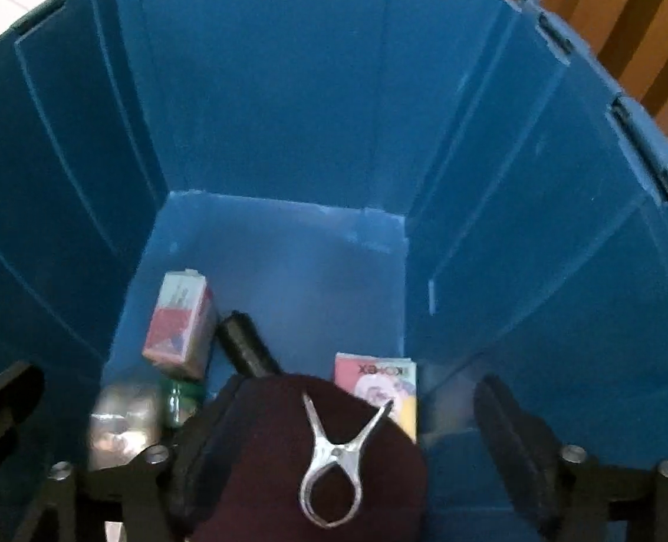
Input: Find a metal clip and give the pixel.
Output: (x=334, y=469)
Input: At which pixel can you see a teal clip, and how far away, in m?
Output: not found
Input: Give a pixel on the blue bin, and its distance along the optical axis in m.
Output: (x=278, y=75), 0.314m
Input: i need the depth for pixel (x=194, y=356)
Output: approx. 0.290m
